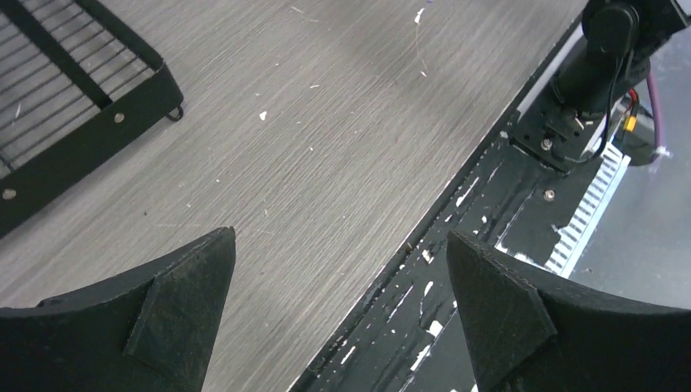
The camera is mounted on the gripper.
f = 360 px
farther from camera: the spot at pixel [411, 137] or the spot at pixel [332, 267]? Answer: spot at pixel [411, 137]
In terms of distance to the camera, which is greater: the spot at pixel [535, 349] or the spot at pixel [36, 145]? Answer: spot at pixel [36, 145]
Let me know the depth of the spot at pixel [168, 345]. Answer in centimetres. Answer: 9
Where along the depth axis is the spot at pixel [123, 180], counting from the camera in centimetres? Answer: 33
